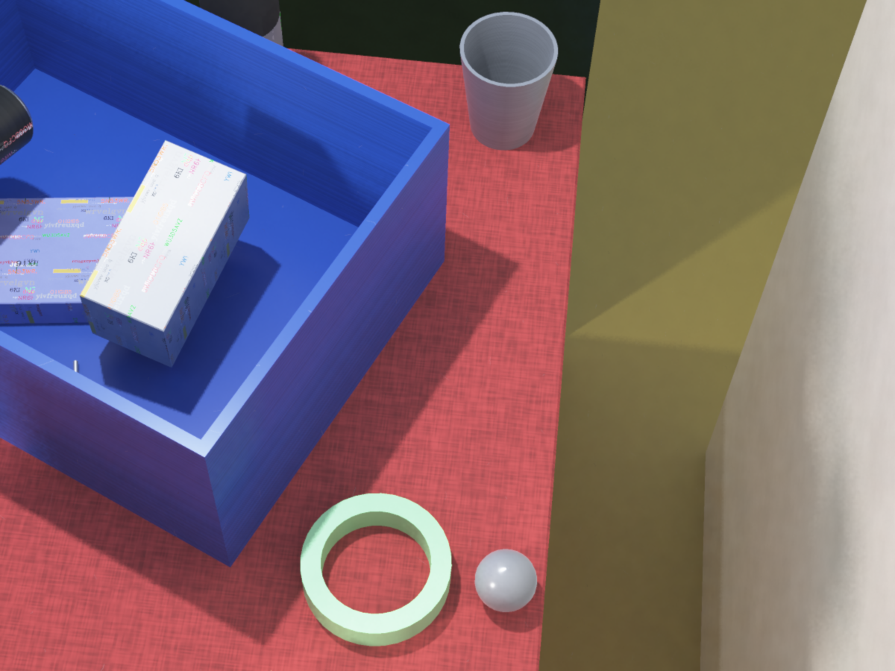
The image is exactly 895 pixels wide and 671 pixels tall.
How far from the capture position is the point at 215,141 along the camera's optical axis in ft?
4.20

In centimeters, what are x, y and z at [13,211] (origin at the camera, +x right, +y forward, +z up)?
(-33.4, 123.1, 9.6)

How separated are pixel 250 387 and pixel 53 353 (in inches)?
10.49

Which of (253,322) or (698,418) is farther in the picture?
(698,418)

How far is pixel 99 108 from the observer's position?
132.3 centimetres

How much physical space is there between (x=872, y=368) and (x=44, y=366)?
0.56 meters

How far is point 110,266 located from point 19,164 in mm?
226

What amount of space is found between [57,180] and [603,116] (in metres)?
1.07

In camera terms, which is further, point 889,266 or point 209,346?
point 209,346

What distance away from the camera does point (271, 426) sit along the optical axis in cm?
105.8

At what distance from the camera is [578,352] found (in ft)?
6.56

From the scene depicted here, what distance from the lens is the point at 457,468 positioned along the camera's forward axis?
1.16 metres

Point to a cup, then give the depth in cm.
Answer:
(506, 61), 130.4 cm

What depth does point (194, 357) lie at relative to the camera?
120.1 cm

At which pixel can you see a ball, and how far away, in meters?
(506, 580), 1.074 meters

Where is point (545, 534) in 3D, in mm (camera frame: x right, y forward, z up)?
(70, 1137, -141)

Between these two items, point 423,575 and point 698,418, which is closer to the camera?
point 423,575

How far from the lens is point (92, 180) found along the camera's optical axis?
1.28 m

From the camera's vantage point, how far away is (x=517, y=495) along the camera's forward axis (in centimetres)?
115.2
